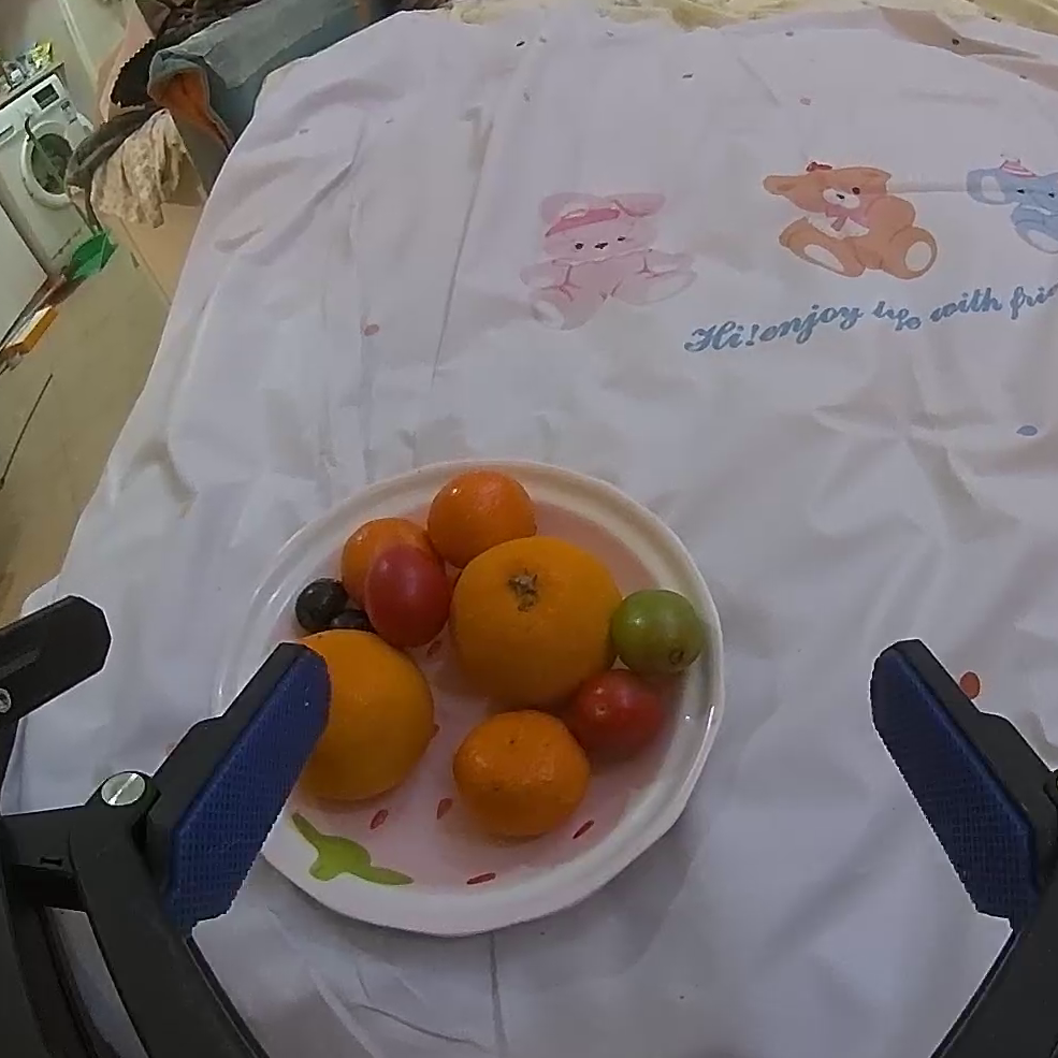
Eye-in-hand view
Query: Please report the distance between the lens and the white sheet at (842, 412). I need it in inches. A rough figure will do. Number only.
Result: 12
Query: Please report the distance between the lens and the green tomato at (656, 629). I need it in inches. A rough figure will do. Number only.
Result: 8
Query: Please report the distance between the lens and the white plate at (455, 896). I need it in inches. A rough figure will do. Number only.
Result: 7
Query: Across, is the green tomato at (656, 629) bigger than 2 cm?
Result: Yes.
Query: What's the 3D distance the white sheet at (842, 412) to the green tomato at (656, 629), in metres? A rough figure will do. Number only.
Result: 0.15
